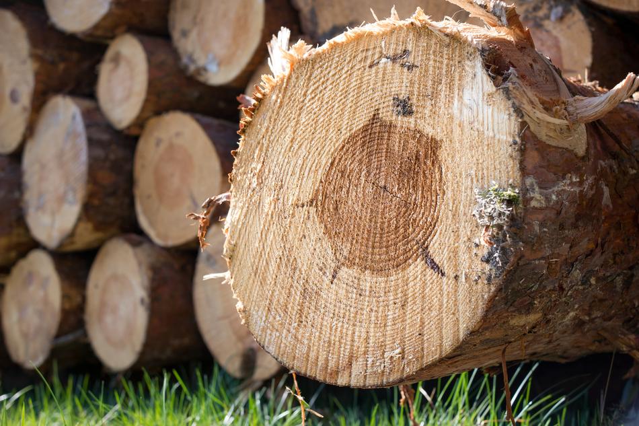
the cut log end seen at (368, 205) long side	28.3 cm
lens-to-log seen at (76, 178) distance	142.0 cm
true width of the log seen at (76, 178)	21.5 cm
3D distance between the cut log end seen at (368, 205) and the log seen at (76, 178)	73.1 cm
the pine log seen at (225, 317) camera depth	129.4 cm
